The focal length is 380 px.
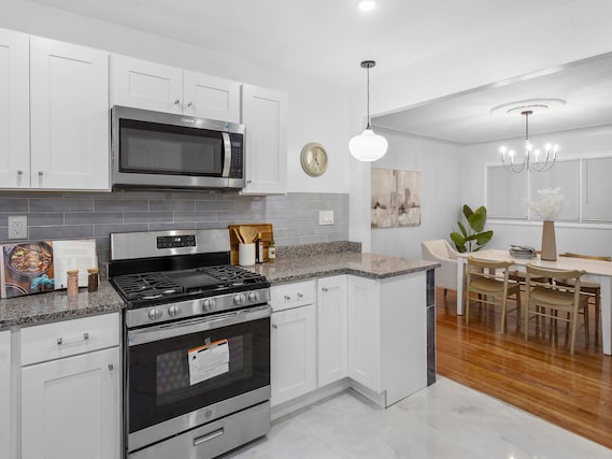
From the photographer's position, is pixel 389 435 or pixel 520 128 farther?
pixel 520 128

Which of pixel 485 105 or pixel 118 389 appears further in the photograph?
pixel 485 105

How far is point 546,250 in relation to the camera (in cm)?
418

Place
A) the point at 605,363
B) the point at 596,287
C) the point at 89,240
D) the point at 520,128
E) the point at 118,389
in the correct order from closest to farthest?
the point at 118,389, the point at 89,240, the point at 605,363, the point at 596,287, the point at 520,128

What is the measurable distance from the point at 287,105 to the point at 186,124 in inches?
34.5

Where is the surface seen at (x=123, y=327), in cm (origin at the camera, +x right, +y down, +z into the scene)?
(-84, 45, 175)

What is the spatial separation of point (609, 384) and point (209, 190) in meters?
3.26

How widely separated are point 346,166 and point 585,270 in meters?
2.46

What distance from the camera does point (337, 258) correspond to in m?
3.08

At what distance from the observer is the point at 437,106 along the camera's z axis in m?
4.41

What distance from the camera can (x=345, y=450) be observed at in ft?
6.79

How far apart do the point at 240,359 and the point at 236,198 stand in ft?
4.07

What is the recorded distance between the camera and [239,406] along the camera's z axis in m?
2.05

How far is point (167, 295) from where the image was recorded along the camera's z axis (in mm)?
1812

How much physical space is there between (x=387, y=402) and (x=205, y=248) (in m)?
1.60

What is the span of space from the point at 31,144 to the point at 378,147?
6.79ft

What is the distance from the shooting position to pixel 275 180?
8.90 ft

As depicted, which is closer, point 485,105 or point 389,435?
point 389,435

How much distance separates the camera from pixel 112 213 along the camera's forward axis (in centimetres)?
234

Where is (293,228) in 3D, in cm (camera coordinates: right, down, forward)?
(-11, -1, 318)

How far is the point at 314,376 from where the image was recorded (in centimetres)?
247

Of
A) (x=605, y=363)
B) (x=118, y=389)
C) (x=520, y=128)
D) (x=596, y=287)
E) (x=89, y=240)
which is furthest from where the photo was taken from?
(x=520, y=128)

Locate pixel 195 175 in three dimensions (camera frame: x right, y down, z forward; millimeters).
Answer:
(-665, -323, 2284)
